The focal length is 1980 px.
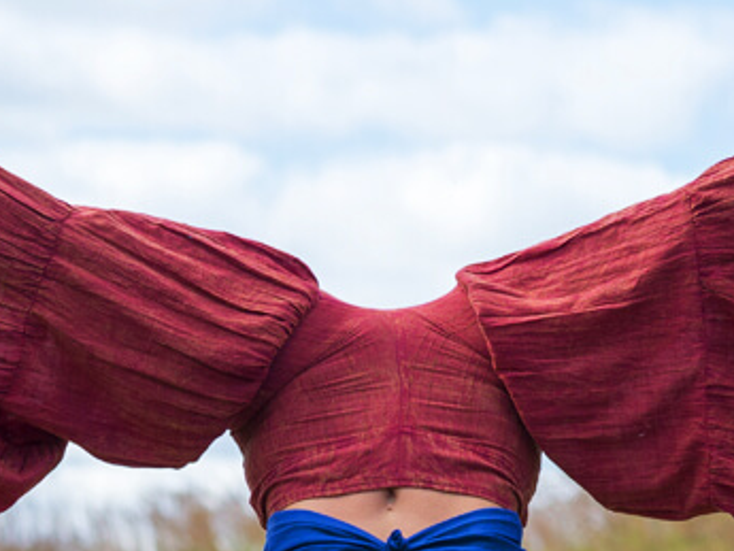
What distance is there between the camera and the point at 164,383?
2979mm

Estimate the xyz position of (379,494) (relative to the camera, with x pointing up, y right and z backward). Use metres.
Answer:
(-0.32, 0.02, -2.94)

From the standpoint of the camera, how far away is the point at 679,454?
3061mm

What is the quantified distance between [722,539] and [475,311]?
20.1 feet

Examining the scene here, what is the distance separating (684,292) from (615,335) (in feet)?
0.40

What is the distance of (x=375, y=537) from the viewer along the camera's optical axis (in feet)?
9.50

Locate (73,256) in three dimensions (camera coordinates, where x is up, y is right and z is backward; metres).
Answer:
(0.03, -0.43, -2.92)

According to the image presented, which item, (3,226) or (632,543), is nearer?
(3,226)

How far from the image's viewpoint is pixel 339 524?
2.89 metres

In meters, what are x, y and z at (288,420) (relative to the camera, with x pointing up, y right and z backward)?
(-0.22, -0.12, -3.03)

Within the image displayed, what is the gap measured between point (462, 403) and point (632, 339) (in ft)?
0.90

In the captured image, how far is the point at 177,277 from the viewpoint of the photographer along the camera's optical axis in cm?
298

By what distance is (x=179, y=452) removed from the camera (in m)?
3.10

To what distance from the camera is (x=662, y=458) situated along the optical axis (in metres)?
3.08

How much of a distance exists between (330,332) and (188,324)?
246 millimetres

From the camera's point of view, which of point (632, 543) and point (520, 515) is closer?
point (520, 515)

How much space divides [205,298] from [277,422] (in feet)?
0.75

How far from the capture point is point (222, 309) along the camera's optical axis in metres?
2.98

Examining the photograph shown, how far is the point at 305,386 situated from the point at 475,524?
348 mm

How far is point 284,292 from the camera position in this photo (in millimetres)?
3066
